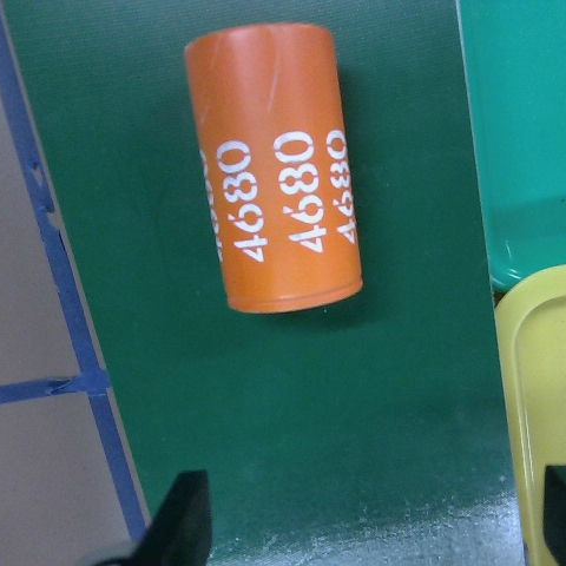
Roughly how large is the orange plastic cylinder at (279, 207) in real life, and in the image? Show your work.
Actual span ≈ 7.7 cm
Opposite edges: (256, 25), (292, 309)
Apparent span = sqrt((292 - 256)^2 + (309 - 25)^2) = 286 px
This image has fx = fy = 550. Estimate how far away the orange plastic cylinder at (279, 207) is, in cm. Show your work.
Depth = focal length * actual span / apparent span = 550 * 7.7 / 286 = 14.8 cm
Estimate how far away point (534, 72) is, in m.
0.254
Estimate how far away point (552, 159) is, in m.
0.263
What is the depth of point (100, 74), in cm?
18.5
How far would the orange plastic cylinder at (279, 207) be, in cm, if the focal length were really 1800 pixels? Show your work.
Depth = focal length * actual span / apparent span = 1800 * 7.7 / 286 = 48.5 cm
